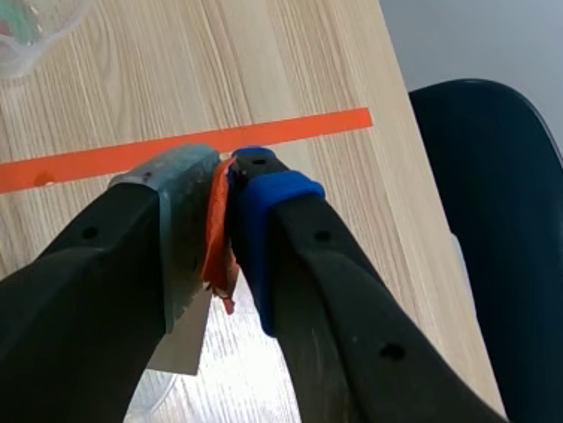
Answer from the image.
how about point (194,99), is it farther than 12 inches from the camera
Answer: yes
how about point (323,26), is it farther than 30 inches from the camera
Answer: no
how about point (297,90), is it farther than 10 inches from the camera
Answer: yes
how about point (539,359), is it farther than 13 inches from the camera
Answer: yes
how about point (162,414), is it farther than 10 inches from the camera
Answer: yes
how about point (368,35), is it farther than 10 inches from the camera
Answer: yes
